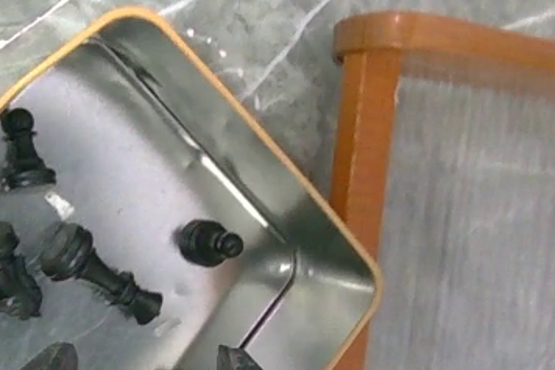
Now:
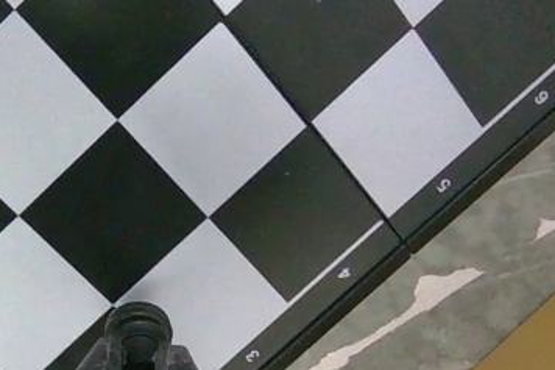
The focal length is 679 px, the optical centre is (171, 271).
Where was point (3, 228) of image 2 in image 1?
out of view
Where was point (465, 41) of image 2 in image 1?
out of view
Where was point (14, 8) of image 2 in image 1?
out of view
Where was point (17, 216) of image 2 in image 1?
out of view
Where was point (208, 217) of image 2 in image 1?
out of view
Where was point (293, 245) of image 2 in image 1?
out of view
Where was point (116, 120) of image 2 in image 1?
out of view
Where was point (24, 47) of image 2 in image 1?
out of view
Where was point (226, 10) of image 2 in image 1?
out of view
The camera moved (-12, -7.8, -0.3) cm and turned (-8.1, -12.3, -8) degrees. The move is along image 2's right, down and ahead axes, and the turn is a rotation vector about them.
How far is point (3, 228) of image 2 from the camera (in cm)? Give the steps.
Match in image 1: out of view, so can't triangulate
Estimated depth ≈ 15.7 cm
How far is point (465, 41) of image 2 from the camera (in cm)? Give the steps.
Match in image 1: out of view, so can't triangulate
Estimated depth ≈ 15.9 cm
